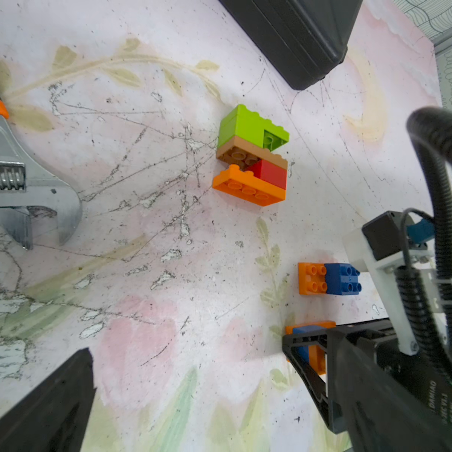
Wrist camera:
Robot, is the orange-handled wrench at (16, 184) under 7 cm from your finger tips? nope
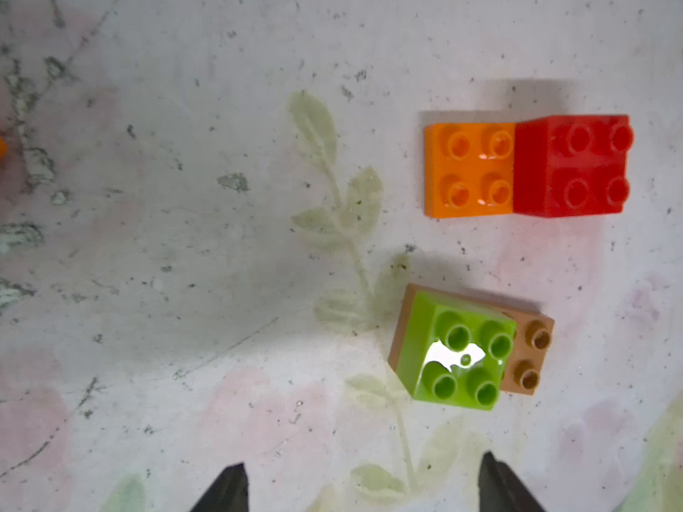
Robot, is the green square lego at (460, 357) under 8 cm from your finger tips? yep
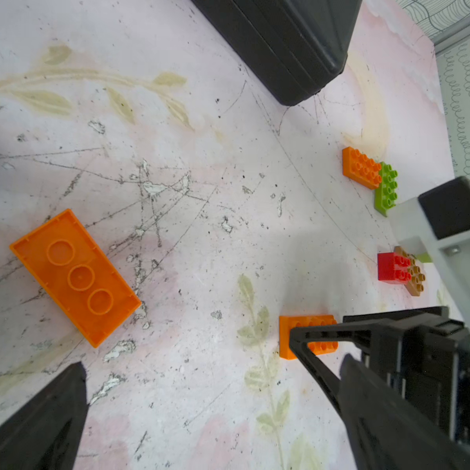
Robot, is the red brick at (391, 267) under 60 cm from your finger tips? yep
